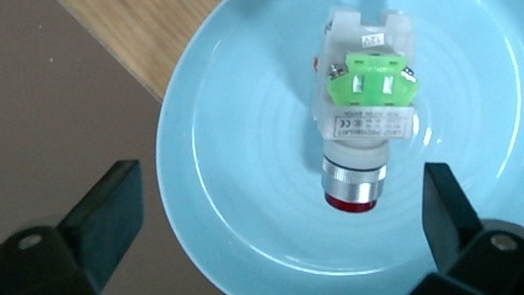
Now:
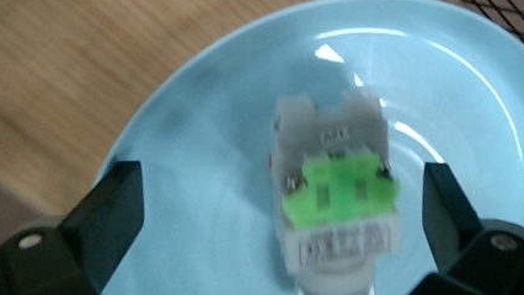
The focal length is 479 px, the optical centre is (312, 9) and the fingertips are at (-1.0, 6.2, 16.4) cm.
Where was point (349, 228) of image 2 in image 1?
[375, 112]
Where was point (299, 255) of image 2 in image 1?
[334, 125]
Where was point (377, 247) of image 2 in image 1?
[394, 132]
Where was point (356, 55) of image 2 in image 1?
out of view
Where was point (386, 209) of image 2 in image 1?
[406, 103]
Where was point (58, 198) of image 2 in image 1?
[147, 65]
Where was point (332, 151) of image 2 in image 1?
[370, 52]
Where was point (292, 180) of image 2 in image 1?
[336, 68]
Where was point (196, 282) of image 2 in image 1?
[241, 152]
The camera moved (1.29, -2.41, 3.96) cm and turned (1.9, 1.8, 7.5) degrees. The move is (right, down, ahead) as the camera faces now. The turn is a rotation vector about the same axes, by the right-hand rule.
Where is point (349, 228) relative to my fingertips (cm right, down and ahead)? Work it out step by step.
In image 1: (375, 112)
Lens distortion: small
Without the rotation = (375, 112) rotated by (-1.9, -1.8, -7.5) degrees = (374, 120)
Parallax in y = 120 - 228 = -108 px
Pixels from centre = 120 - 9 = 111 px
Depth = (focal length * move down - pixels from centre * move ahead) / parallax = (479 * (-2.41) - 111 * 3.96) / (-108) = (-1154.39 - 439.56) / (-108) = -1593.95 / (-108) = 14.8 cm
Right of the camera = (x - centre x) * depth / focal length = (349 - 312) * 14.8 / 479 = 1.1 cm
Down from the camera = (y - centre y) * depth / focal length = (228 - 9) * 14.8 / 479 = 6.8 cm
Offset = (right, down, depth) - fingertips = (1.1, 6.8, 14.8) - (-1.0, 6.2, 16.4) = (2.1, 0.6, -1.6) cm
Between the fingers? maybe
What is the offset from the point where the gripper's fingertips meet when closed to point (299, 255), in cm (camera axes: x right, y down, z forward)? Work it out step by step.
In image 1: (334, 125)
Lens distortion: small
Without the rotation = (334, 125) rotated by (-1.9, -1.8, -7.5) degrees = (335, 139)
Parallax in y = 139 - 255 = -116 px
Pixels from centre = 139 - 9 = 130 px
Depth = (focal length * move down - pixels from centre * move ahead) / parallax = (479 * (-2.41) - 130 * 3.96) / (-116) = (-1154.39 - 514.8) / (-116) = -1669.19 / (-116) = 14.4 cm
Right of the camera = (x - centre x) * depth / focal length = (299 - 312) * 14.4 / 479 = -0.4 cm
Down from the camera = (y - centre y) * depth / focal length = (255 - 9) * 14.4 / 479 = 7.4 cm
Offset = (right, down, depth) - fingertips = (-0.4, 7.4, 14.4) - (-1.0, 6.2, 16.4) = (0.6, 1.2, -2.0) cm
Between the fingers? maybe
